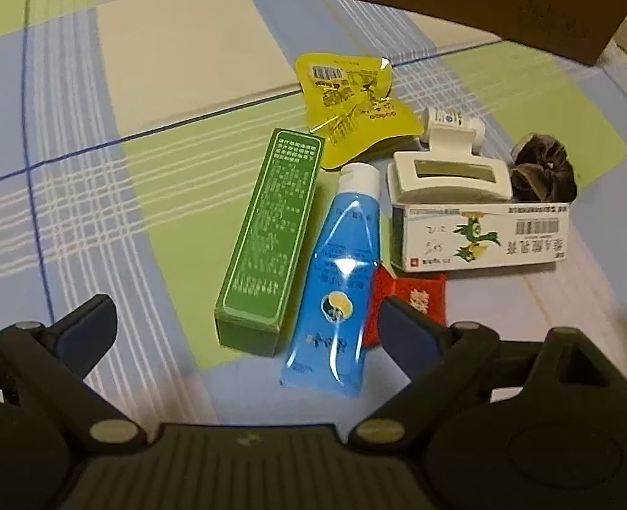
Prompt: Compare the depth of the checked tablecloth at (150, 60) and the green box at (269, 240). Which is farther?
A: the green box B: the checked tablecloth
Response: B

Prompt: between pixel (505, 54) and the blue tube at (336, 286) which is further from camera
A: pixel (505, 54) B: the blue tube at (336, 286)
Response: A

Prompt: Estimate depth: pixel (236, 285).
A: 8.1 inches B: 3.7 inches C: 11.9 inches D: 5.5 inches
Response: A

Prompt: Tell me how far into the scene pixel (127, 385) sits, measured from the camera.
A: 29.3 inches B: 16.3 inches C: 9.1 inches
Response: C

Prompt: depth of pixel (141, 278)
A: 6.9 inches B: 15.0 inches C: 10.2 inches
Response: C

